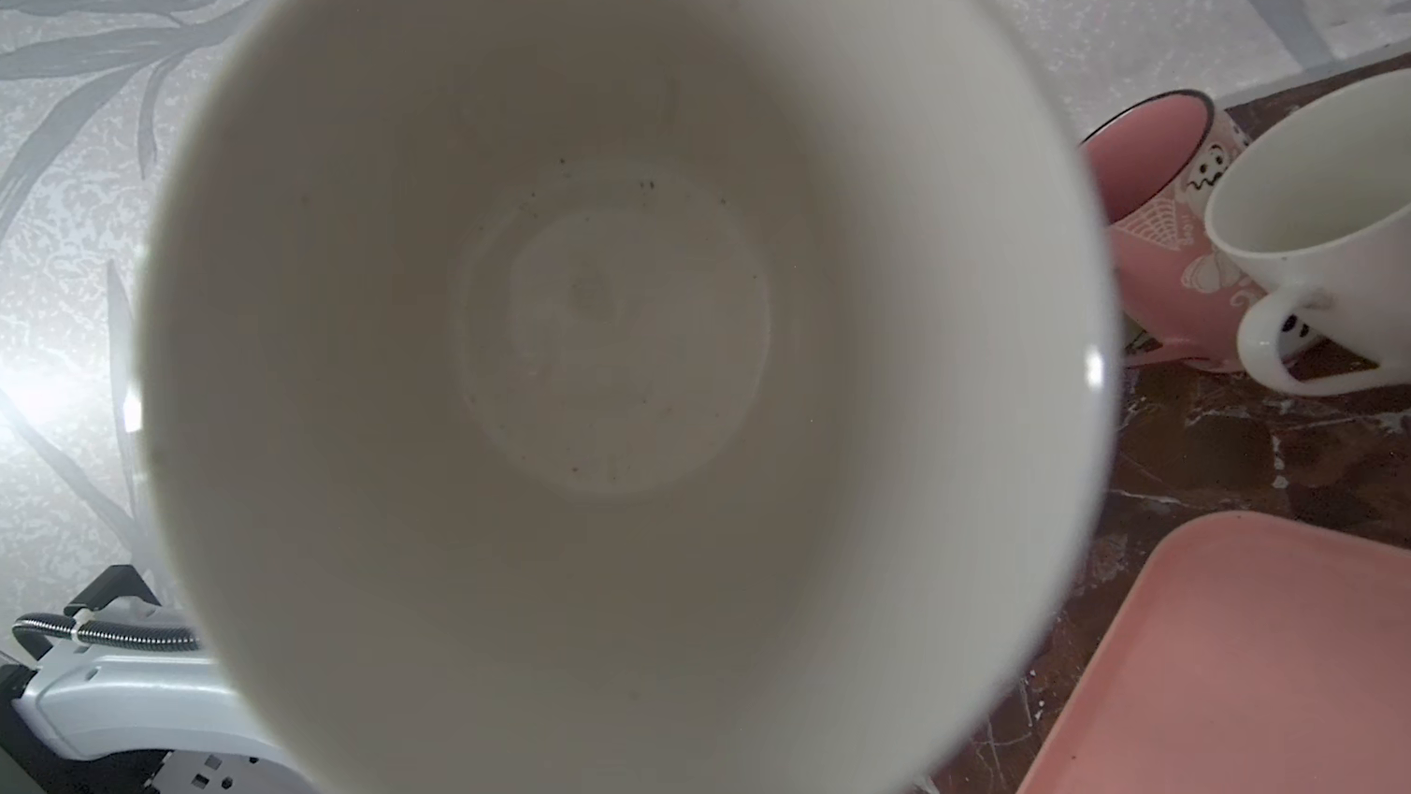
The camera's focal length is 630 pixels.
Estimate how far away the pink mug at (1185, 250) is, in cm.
30.8
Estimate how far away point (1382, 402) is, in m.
0.274
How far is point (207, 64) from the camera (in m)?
0.687
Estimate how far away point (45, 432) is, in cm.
67.1
